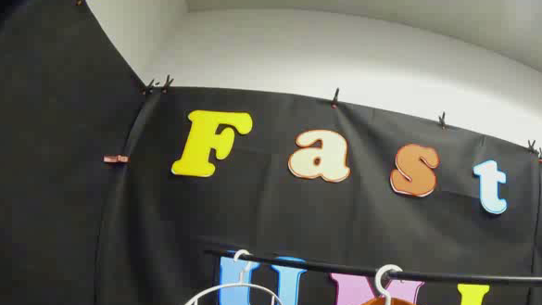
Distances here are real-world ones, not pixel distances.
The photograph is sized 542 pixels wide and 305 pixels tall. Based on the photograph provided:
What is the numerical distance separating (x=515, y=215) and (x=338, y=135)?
0.833m

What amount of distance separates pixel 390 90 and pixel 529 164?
951mm

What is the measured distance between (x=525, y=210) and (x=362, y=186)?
2.278 feet

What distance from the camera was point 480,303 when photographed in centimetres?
74.0

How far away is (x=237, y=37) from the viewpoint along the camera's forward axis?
80.92 inches

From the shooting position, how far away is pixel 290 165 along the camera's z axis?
1.142 m

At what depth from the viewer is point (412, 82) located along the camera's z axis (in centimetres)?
169.7

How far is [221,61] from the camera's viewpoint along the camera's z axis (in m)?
1.928

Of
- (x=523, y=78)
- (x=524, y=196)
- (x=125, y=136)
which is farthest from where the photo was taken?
(x=523, y=78)

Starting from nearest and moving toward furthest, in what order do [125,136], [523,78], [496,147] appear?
[496,147], [125,136], [523,78]

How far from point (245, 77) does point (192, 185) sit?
960mm

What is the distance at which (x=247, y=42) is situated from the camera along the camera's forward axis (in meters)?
2.013

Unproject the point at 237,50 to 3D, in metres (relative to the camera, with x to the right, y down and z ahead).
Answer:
(-0.279, -0.812, 1.971)

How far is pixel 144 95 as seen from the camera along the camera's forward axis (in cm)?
139.8

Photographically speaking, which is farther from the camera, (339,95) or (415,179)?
(339,95)

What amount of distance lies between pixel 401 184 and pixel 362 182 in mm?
157

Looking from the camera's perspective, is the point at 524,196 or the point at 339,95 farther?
the point at 339,95

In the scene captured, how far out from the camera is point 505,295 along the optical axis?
2.369 feet

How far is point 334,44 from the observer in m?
1.931

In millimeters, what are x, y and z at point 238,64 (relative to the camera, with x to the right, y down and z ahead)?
(-247, -662, 1891)

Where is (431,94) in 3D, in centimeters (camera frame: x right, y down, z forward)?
(94.3, -46.5, 163.2)

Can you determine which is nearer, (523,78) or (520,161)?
(520,161)

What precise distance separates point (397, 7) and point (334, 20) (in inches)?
19.10
